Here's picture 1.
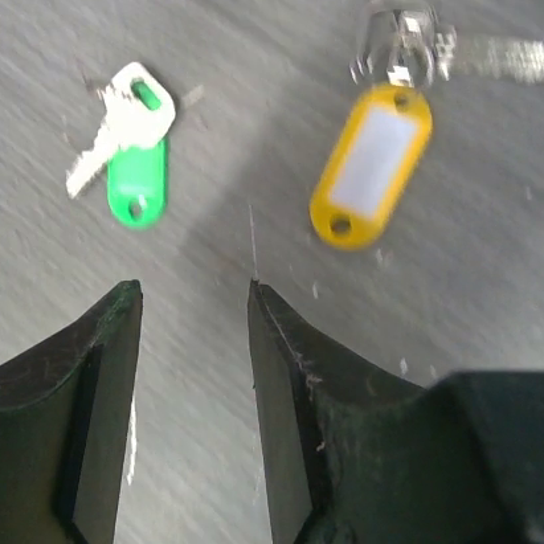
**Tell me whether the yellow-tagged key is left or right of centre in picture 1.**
right

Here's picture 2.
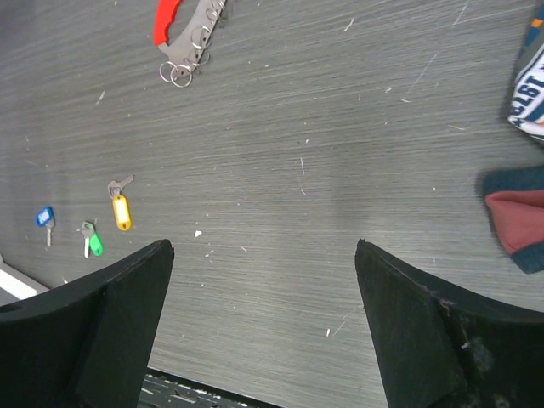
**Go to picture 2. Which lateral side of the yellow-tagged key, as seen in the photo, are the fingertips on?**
right

